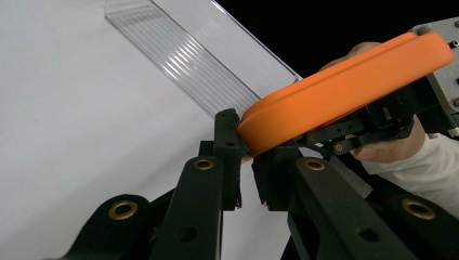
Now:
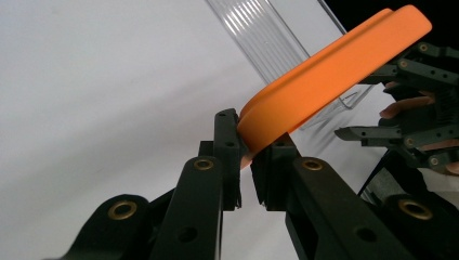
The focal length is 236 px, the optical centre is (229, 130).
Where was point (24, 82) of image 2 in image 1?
out of view
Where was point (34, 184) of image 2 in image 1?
out of view
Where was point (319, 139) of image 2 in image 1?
hidden
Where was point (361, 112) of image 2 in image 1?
hidden
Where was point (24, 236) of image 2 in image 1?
out of view
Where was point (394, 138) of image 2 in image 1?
moved
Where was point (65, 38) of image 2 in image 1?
out of view
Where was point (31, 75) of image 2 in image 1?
out of view
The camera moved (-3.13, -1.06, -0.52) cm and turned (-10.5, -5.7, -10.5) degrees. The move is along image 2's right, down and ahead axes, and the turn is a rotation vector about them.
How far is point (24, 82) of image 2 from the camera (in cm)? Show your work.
Match in image 1: out of view, so can't triangulate
Estimated depth ≈ 19.3 cm
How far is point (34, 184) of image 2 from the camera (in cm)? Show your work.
Match in image 1: out of view, so can't triangulate
Estimated depth ≈ 17.3 cm
